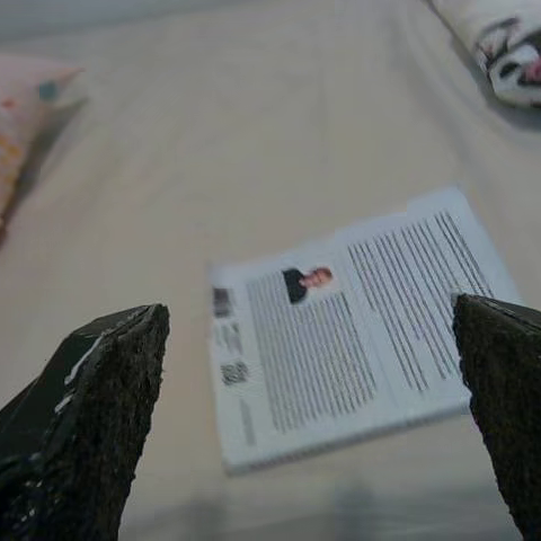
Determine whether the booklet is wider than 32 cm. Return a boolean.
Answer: False
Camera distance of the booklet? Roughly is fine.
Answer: Around 29 cm.
